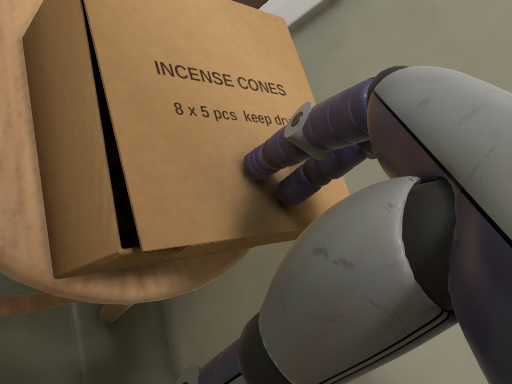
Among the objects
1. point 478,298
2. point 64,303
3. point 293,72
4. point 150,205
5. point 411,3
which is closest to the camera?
point 478,298

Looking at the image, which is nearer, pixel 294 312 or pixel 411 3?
pixel 294 312

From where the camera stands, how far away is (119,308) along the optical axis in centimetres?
62.5

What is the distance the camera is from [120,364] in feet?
2.297

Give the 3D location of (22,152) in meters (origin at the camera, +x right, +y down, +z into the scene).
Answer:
(-0.131, -0.022, 0.252)

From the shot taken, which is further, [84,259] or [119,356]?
[119,356]

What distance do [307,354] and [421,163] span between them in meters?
0.046

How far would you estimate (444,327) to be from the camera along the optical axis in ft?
0.274

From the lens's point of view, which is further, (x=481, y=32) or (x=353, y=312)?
(x=481, y=32)

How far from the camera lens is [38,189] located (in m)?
0.251

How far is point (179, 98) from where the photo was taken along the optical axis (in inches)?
8.48

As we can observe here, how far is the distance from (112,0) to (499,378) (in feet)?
0.709

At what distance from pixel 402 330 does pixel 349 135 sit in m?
0.082

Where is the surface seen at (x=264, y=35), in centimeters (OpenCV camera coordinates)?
(0.5, -10.0, 28.6)

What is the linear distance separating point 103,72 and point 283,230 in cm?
11.1

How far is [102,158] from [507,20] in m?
0.349

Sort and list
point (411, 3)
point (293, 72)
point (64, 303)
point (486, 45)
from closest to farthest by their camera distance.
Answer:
1. point (293, 72)
2. point (486, 45)
3. point (411, 3)
4. point (64, 303)

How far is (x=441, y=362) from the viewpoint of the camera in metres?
0.419

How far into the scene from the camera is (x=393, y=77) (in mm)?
120

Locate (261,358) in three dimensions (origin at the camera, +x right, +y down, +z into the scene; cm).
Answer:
(0.1, 3.8, 10.4)

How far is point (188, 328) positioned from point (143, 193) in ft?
1.911

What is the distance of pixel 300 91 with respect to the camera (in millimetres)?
287

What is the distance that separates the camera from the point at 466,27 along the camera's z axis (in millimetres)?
393
